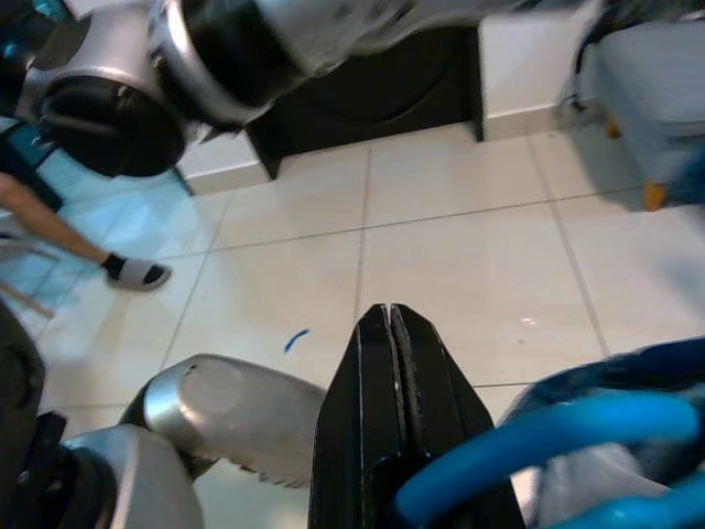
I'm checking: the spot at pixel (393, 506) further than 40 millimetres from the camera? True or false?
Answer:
True
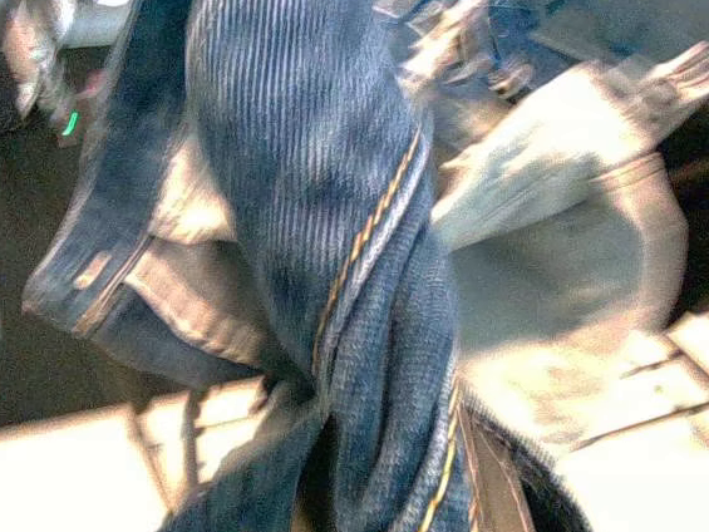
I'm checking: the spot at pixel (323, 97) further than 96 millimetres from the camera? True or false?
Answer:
False
